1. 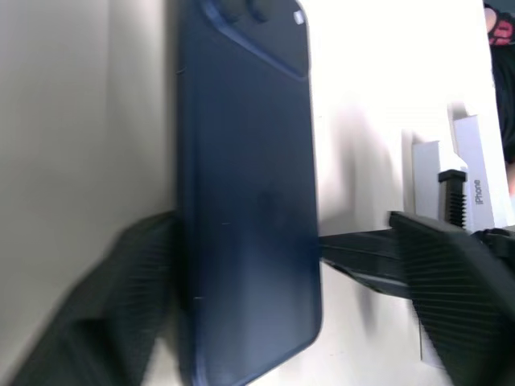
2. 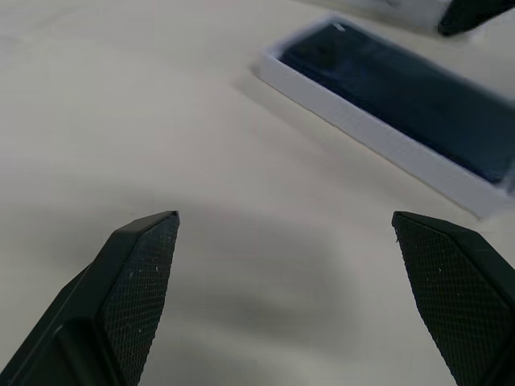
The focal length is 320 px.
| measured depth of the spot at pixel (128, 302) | 65mm |
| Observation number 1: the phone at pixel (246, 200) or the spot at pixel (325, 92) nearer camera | the phone at pixel (246, 200) |
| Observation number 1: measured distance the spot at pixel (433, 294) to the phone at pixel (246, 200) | 58mm |
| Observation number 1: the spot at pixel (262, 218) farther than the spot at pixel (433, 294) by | 34mm |
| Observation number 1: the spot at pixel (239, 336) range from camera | 97mm |
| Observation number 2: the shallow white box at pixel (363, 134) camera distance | 192mm |
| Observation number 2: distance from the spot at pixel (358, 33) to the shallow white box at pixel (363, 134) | 95mm |
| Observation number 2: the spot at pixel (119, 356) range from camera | 62mm |
